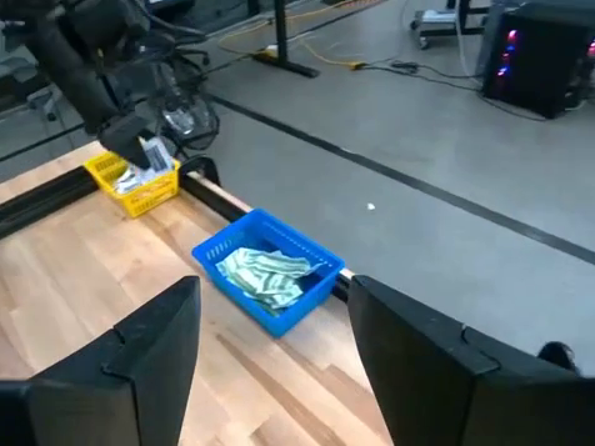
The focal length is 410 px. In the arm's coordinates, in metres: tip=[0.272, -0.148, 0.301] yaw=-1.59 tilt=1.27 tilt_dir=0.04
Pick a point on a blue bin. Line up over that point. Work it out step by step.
Blue bin: pixel (258, 231)
Going straight down, the gripper lands: below the picture
Gap right in the picture ≈ -0.037 m
Gap up in the picture ≈ 0.348 m
Picture right, in the arm's axes = (cos(yaw), sin(yaw)) = (cos(-1.59), sin(-1.59)) = (-0.019, -1.000)
Picture up, in the arm's axes = (-sin(yaw), cos(yaw)) = (1.000, -0.019)
Move = gap right × picture right + gap up × picture up = -0.037 × (-0.019, -1.000) + 0.348 × (1.000, -0.019) = (0.349, 0.030) m
Goal = tip + move = (0.272, -0.148) + (0.349, 0.030) = (0.621, -0.118) m
Distance to move = √(0.349² + 0.030²) = 0.350 m
Lined up before the move (within 0.02 m)? 0.350 ≥ 0.02, so no
